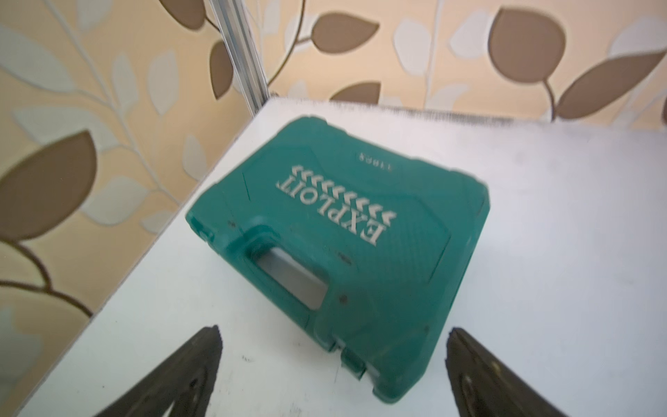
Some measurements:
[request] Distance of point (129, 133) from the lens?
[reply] 26.8 cm.
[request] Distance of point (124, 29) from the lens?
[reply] 24.3 cm.
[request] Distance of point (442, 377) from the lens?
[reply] 17.9 cm.
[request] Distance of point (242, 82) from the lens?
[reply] 41.2 cm.
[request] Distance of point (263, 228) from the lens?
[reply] 21.8 cm.
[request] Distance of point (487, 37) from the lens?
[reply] 32.3 cm.
